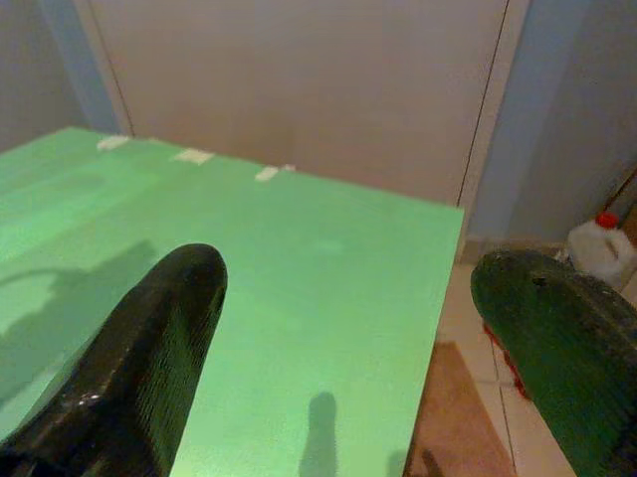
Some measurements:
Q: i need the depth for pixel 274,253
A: That's 0.369m.
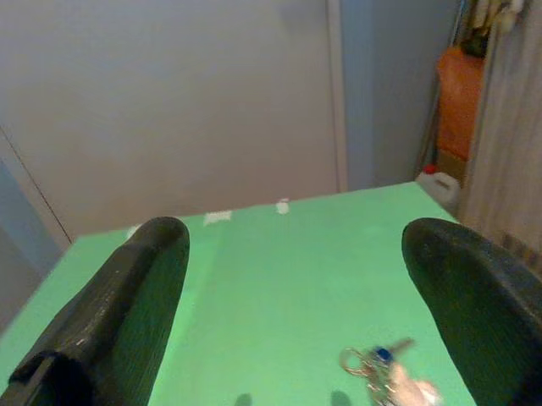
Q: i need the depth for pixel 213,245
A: That's 0.504m.
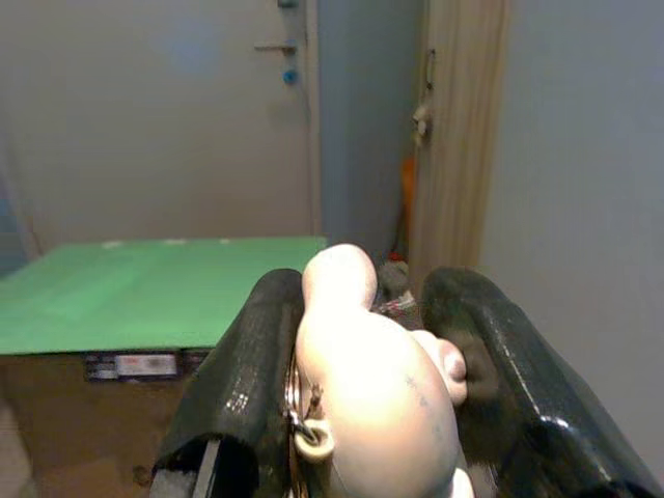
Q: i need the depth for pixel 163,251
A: That's 0.909m.
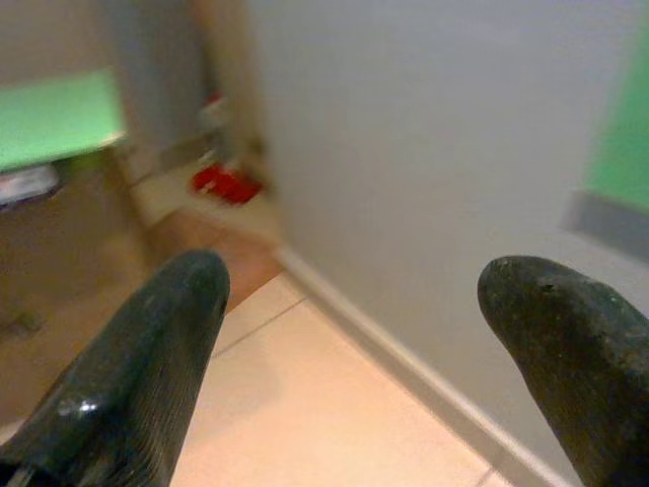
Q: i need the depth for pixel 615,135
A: That's 0.347m.
